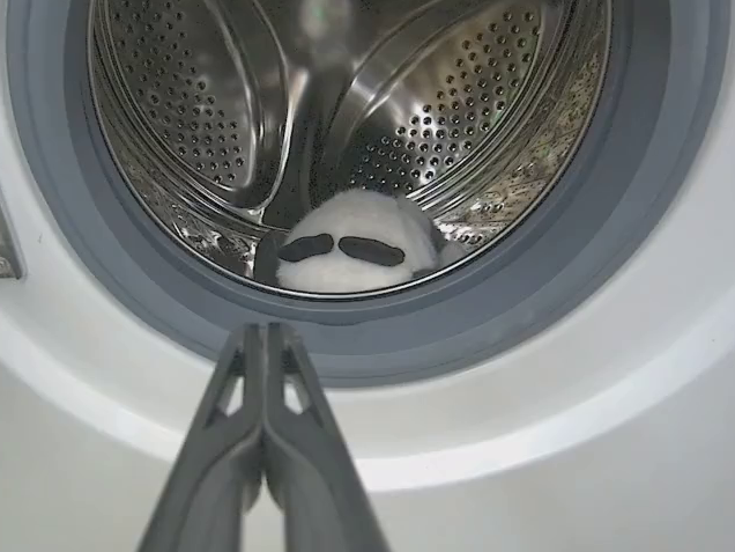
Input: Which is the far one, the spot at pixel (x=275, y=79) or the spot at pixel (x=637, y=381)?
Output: spot at pixel (x=275, y=79)
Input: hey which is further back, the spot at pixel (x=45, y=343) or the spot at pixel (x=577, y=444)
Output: spot at pixel (x=577, y=444)
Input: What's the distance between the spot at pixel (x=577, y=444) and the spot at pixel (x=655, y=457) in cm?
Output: 5.7
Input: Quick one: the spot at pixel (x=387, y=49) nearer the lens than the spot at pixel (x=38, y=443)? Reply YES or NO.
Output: NO.
